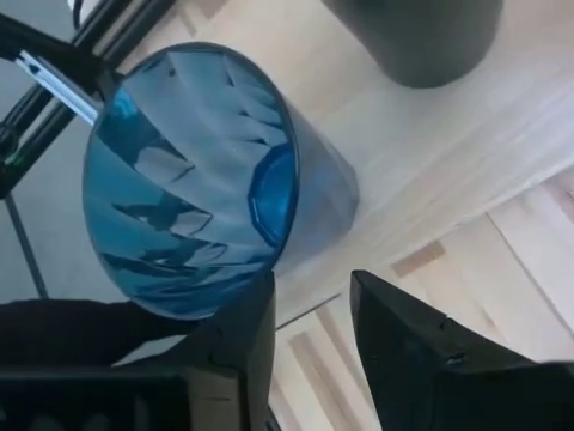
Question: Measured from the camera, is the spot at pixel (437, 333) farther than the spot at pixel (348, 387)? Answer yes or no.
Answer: No.

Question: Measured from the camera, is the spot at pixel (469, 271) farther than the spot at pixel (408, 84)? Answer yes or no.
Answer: Yes.

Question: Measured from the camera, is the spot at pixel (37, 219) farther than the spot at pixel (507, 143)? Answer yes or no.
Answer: Yes.

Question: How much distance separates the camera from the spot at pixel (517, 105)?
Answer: 182 mm.

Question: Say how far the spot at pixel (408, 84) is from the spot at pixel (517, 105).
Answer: 50 mm.

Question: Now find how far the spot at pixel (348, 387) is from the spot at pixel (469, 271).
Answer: 153 mm.

